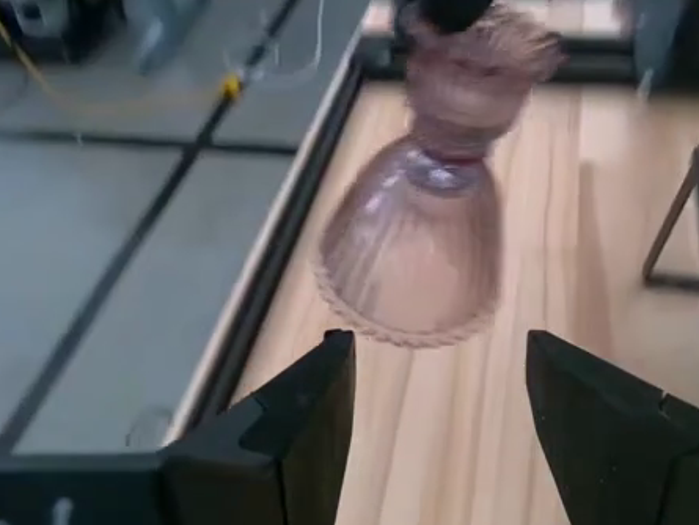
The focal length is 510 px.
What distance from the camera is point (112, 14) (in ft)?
9.34

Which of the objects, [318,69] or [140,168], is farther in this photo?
[318,69]

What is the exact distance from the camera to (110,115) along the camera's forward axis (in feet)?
7.57

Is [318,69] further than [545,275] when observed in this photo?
Yes

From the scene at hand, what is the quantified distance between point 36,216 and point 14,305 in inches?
16.21

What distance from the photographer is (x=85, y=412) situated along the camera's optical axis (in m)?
1.43

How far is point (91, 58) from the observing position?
2651mm

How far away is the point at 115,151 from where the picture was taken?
2140 millimetres

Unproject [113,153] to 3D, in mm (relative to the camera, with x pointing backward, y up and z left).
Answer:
(-2133, 437, 937)

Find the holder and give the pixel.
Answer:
[418,234]

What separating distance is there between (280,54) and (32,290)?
4.591ft

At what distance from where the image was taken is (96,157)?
2142 mm

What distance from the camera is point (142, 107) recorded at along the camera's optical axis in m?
2.30

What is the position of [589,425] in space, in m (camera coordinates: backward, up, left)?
(-0.074, -0.025, -0.037)

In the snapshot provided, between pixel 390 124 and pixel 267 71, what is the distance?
1.92 metres

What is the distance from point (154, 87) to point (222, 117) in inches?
18.22

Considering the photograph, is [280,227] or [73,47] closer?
[280,227]

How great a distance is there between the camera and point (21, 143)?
231.0 centimetres
